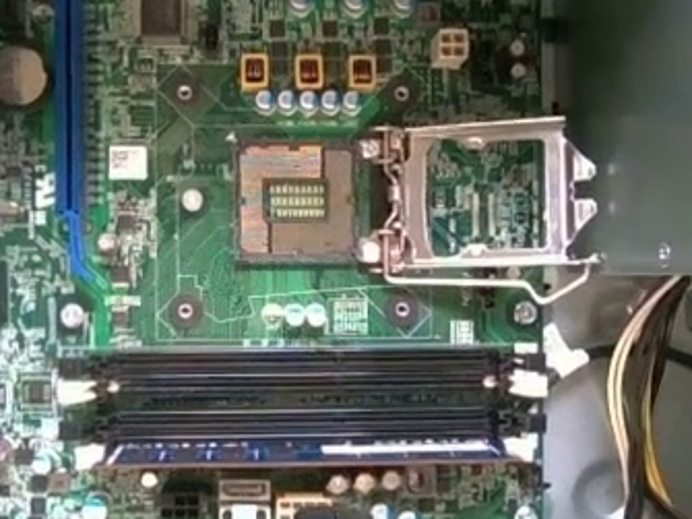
<question>In the image, should the open processor socket seen at (x=296, y=197) move up or down to reach the ram seen at (x=306, y=447)?
Options: down | up</question>
<answer>down</answer>
<question>Quick check: is the open processor socket seen at (x=296, y=197) more than 50 mm wide?
Options: Yes | No</question>
<answer>No</answer>
